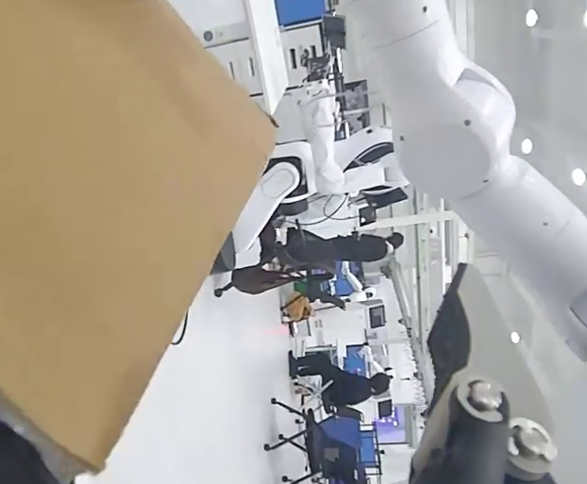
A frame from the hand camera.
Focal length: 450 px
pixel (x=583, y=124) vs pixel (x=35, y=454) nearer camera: pixel (x=35, y=454)
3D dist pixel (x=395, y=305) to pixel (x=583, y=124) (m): 3.0
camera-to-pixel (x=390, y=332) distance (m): 6.3
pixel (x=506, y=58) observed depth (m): 6.6
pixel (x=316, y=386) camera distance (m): 5.5
